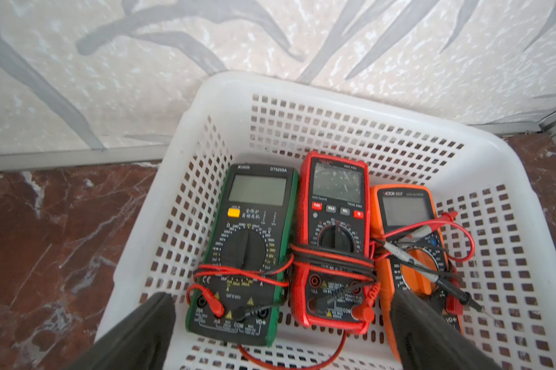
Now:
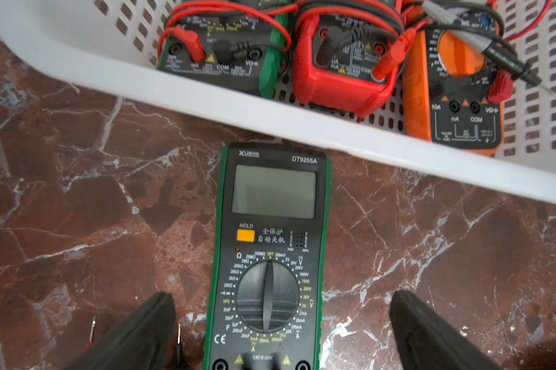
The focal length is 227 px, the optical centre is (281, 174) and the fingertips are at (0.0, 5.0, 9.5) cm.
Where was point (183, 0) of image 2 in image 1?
[208, 250]
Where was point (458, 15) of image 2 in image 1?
[412, 251]
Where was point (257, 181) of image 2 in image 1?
out of view
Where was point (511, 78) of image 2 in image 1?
[460, 302]
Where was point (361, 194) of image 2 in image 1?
out of view
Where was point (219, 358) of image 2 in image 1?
out of view
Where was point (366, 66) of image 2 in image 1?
[347, 307]
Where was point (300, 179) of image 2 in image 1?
out of view
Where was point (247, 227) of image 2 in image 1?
out of view
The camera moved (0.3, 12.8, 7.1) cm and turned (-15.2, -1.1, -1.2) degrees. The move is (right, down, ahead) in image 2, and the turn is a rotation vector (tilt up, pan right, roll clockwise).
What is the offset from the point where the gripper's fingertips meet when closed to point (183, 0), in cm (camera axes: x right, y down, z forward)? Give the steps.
In image 1: (208, 250)
Lens distortion: small, but non-square pixels can throw off triangulation
Estimated depth ≈ 16.7 cm
Right of the camera ≈ -7.2 cm
Down from the camera ≈ -12.1 cm
Offset = (right, down, depth) - fingertips = (-7.2, -12.1, 16.7) - (0.0, 5.0, 9.5) = (-7.2, -17.1, 7.2) cm
Between the fingers? no
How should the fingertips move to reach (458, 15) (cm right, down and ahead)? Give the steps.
In image 1: (412, 251)
Lens distortion: small, but non-square pixels can throw off triangulation
Estimated depth ≈ 18.3 cm
Right of the camera ≈ 14.3 cm
Down from the camera ≈ -12.1 cm
Offset = (right, down, depth) - fingertips = (14.3, -12.1, 18.3) - (0.0, 5.0, 9.5) = (14.3, -17.1, 8.8) cm
Between the fingers? no
